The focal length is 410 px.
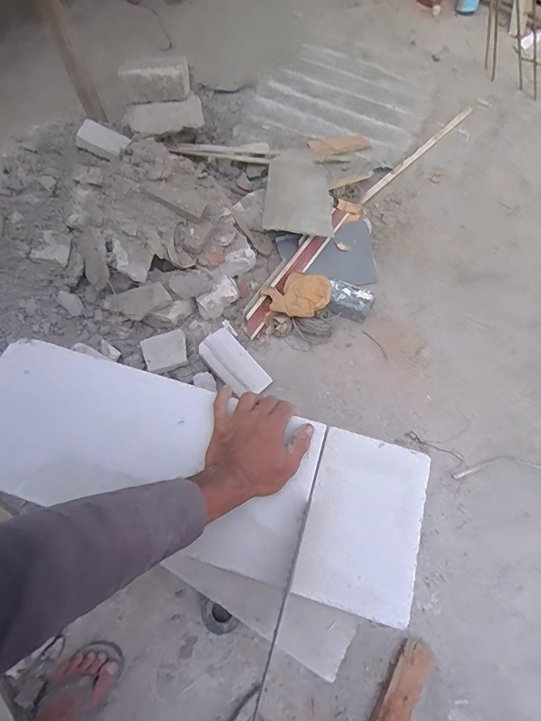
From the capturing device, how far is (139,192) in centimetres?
106.6

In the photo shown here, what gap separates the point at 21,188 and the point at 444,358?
4.111 feet

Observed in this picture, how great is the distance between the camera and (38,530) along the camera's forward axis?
0.926ft

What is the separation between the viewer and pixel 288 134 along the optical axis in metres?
1.48

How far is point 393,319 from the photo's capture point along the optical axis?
1169 millimetres

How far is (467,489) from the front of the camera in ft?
3.19

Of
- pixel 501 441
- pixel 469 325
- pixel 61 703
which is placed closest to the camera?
pixel 61 703

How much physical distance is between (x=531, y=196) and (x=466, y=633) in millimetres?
1319

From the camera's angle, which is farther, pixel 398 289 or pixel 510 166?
pixel 510 166

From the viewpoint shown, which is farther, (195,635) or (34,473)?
(195,635)

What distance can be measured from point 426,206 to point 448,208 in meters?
0.07

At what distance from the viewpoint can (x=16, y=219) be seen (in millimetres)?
1148

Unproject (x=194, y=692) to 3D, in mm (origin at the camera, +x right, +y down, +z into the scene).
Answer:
(-154, 674, 818)

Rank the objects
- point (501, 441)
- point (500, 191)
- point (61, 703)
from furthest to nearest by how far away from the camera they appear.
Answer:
1. point (500, 191)
2. point (501, 441)
3. point (61, 703)

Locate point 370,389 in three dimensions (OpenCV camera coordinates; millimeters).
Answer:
(268, 79, 1092)

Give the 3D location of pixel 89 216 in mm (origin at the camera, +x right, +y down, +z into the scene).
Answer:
(-488, -386, 1120)

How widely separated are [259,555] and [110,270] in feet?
2.82

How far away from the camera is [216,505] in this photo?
412 mm

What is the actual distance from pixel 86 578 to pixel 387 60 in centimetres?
197.0

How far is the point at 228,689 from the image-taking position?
32.17 inches

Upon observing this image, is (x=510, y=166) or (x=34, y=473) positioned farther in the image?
(x=510, y=166)

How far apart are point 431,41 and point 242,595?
7.013 feet

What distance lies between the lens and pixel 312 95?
154.2 cm
